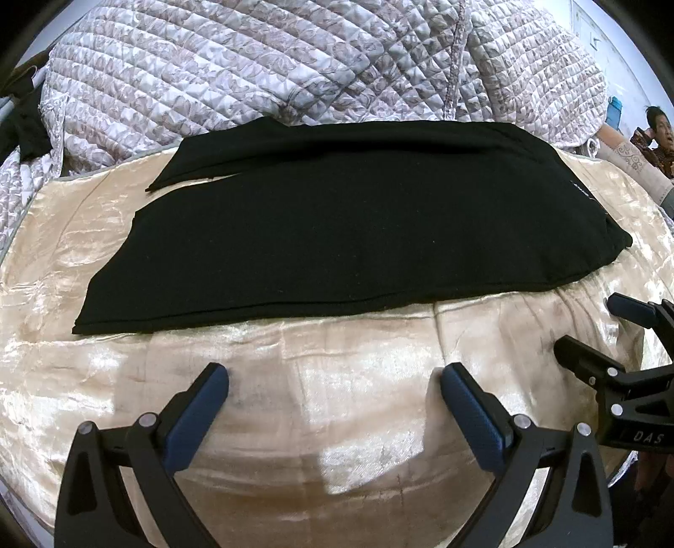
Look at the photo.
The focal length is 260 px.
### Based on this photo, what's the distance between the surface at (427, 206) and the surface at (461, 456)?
The surface at (427, 206) and the surface at (461, 456) sit about 157 mm from each other.

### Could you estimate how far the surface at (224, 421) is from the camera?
Measured from the camera, the surface at (224, 421) is 92 mm away.

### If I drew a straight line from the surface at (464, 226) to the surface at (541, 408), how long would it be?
The Euclidean distance from the surface at (464, 226) to the surface at (541, 408) measures 123 mm.

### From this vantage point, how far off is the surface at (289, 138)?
From where the picture was taken, the surface at (289, 138) is about 241 mm away.

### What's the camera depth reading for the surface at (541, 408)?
Relative to the camera, the surface at (541, 408) sits at a depth of 86 mm.

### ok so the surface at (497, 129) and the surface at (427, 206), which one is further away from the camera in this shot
For the surface at (497, 129) versus the surface at (427, 206), the deeper object is the surface at (497, 129).

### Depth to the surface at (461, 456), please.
The camera sees the surface at (461, 456) at a depth of 79 mm.

